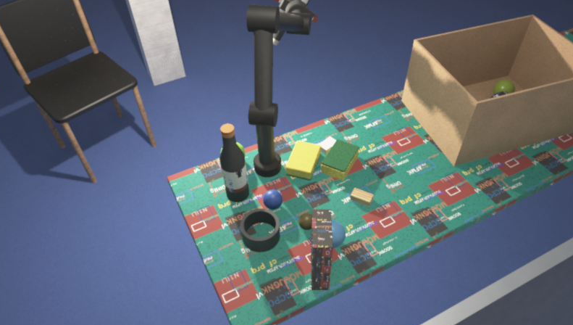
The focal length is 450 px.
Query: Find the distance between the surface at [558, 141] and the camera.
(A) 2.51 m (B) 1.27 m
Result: (B) 1.27 m
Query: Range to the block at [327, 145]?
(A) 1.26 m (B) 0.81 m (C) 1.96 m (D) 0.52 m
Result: (A) 1.26 m
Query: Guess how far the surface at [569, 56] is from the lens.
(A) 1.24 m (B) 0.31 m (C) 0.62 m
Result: (A) 1.24 m
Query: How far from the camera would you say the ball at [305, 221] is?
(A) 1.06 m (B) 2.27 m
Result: (A) 1.06 m
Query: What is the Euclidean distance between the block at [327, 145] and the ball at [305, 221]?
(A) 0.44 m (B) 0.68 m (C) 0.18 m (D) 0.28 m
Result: (D) 0.28 m
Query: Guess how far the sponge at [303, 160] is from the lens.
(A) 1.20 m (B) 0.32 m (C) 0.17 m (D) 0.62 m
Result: (A) 1.20 m
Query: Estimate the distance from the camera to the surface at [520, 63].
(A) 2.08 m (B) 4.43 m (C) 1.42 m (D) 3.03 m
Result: (C) 1.42 m
